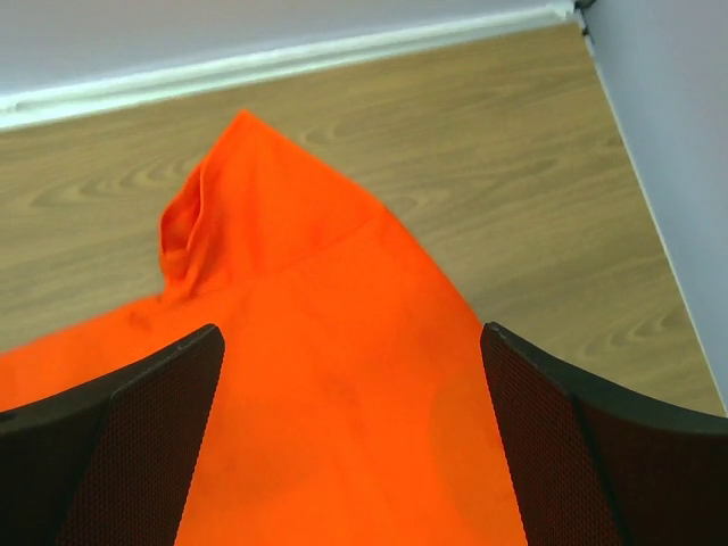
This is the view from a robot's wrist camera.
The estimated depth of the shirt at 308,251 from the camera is 34.9 cm.
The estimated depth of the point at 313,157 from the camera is 36.4 cm.
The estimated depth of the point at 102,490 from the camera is 8.3 cm.
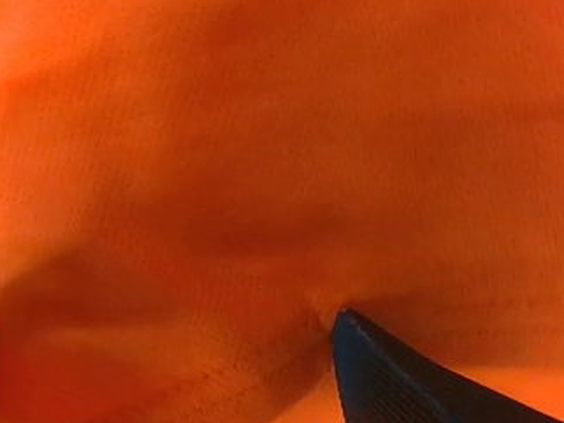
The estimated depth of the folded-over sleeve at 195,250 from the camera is 13.8 cm.
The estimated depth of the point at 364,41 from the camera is 12.8 cm.
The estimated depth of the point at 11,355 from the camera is 14.0 cm.
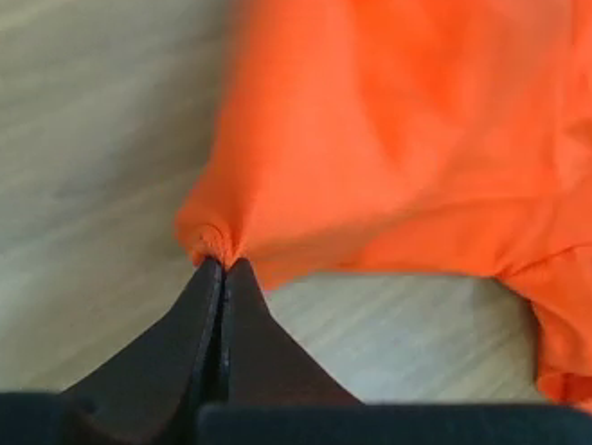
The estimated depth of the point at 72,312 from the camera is 30.8 cm.
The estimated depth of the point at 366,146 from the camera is 33.9 cm.
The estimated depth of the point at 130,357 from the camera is 9.2 cm.
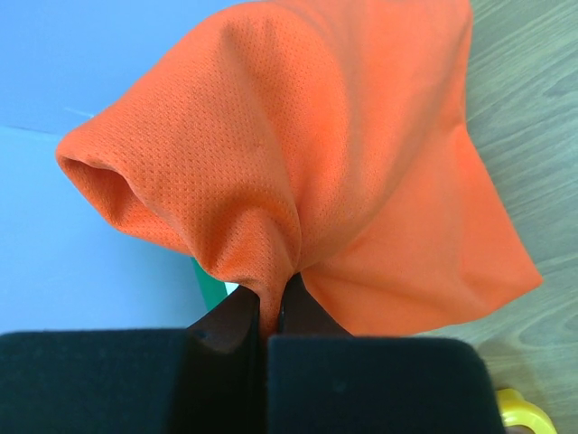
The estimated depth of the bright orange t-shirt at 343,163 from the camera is 13.0 cm.
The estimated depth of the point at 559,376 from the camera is 27.6 cm.
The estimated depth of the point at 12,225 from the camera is 29.1 cm.
